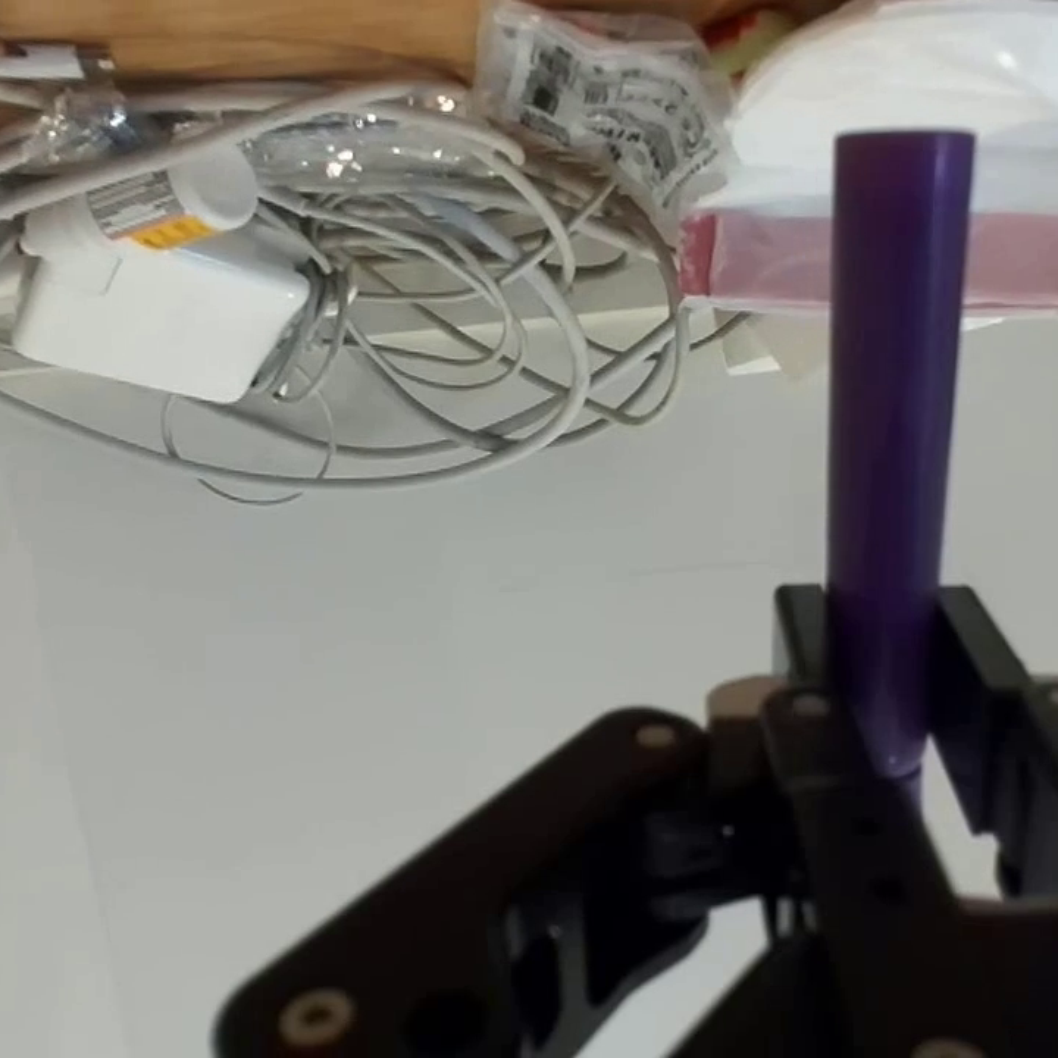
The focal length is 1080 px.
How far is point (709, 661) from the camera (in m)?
0.535
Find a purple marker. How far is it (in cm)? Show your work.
Pixel: (901, 171)
Opposite edges: (830, 448), (946, 456)
Span in the image = √((946 - 830)² + (456 - 448)²) = 116 px
Physical span ≈ 1.5 cm
Distance = focal length × physical span / span in the image = 1080 × 1.5 / 116 = 14.0 cm
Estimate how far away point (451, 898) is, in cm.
9.4
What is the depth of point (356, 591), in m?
0.515
